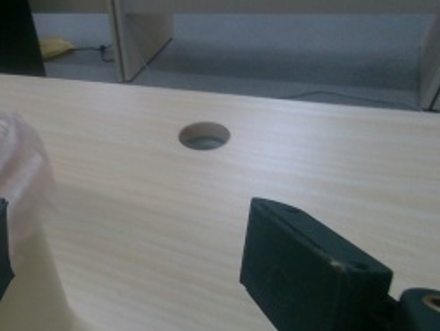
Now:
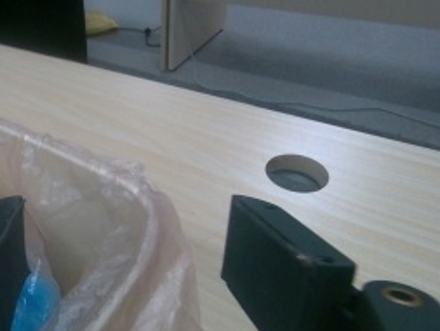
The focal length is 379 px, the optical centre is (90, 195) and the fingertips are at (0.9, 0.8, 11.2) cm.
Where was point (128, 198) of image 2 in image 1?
[1, 130]
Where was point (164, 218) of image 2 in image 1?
[25, 138]
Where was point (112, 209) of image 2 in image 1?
out of view
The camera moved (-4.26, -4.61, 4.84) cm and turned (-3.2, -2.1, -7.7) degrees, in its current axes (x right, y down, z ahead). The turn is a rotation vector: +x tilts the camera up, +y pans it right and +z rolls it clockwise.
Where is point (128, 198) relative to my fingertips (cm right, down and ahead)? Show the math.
Match in image 1: (1, 130)
Lens distortion: small
Without the rotation = (1, 130) rotated by (3.2, 2.1, 7.7) degrees = (25, 98)
Parallax in x = 25 - 128 = -103 px
Pixels from centre = 25 - 90 = -65 px
Depth = (focal length * move right - pixels from centre * move ahead) / parallax = (379 * (-4.26) - (-65) * 4.84) / (-103) = (-1614.54 - (-314.6)) / (-103) = -1299.94 / (-103) = 12.6 cm
Right of the camera = (x - centre x) * depth / focal length = (128 - 90) * 12.6 / 379 = 1.3 cm
Down from the camera = (y - centre y) * depth / focal length = (198 - 195) * 12.6 / 379 = 0.1 cm
Offset = (right, down, depth) - fingertips = (1.3, 0.1, 12.6) - (0.9, 0.8, 11.2) = (0.4, -0.7, 1.4) cm
Would the fingertips close on that exact spot? no
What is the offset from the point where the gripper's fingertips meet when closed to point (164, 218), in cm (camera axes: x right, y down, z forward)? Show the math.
Match in image 1: (25, 138)
Lens distortion: small
Without the rotation = (25, 138) rotated by (3.2, 2.1, 7.7) degrees = (48, 109)
Parallax in x = 48 - 164 = -116 px
Pixels from centre = 48 - 90 = -42 px
Depth = (focal length * move right - pixels from centre * move ahead) / parallax = (379 * (-4.26) - (-42) * 4.84) / (-116) = (-1614.54 - (-203.28)) / (-116) = -1411.26 / (-116) = 12.2 cm
Right of the camera = (x - centre x) * depth / focal length = (164 - 90) * 12.2 / 379 = 2.4 cm
Down from the camera = (y - centre y) * depth / focal length = (218 - 195) * 12.2 / 379 = 0.7 cm
Offset = (right, down, depth) - fingertips = (2.4, 0.7, 12.2) - (0.9, 0.8, 11.2) = (1.5, -0.1, 1.0) cm
Would the fingertips close on that exact spot? maybe
